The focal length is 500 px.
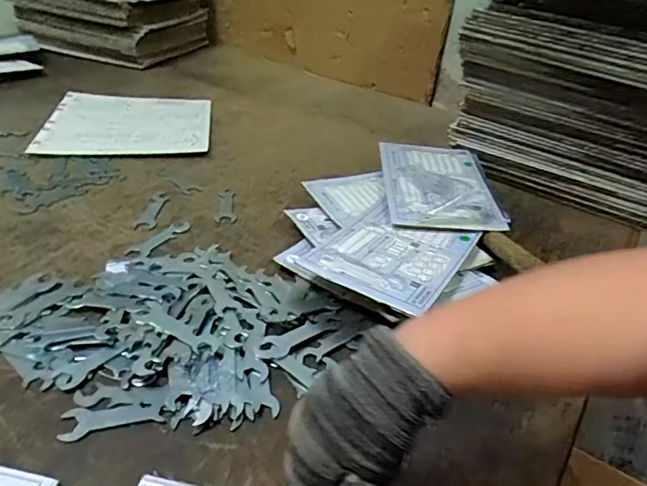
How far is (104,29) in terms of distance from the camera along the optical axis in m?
1.198

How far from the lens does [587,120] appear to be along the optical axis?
72.2 cm

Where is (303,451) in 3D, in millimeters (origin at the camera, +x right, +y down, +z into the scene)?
(-11, 111, 267)

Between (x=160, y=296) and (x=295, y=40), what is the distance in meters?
1.036

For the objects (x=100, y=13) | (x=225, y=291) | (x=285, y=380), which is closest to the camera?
(x=285, y=380)

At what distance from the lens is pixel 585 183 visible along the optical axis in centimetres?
76.8

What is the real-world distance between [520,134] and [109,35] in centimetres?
97.8

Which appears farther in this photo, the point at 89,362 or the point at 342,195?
the point at 342,195

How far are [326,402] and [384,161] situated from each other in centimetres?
56.4

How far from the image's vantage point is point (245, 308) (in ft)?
1.741

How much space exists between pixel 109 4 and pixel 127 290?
893 millimetres

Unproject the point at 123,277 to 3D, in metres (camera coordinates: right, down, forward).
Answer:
(-0.221, 0.039, 0.553)

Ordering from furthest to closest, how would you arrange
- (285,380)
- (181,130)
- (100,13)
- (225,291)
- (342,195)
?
(100,13)
(181,130)
(342,195)
(225,291)
(285,380)

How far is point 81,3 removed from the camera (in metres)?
1.178

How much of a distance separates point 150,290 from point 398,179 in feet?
1.254

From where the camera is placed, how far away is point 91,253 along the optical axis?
0.608m

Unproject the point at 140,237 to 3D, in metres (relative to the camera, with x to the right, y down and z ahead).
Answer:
(-0.231, -0.007, 0.633)

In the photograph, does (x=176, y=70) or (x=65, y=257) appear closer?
(x=65, y=257)

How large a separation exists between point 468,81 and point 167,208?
20.13 inches

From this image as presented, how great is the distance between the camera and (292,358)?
1.574 ft

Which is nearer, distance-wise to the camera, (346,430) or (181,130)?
(346,430)

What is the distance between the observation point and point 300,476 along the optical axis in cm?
26.6

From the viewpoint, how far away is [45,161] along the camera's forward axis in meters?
0.791
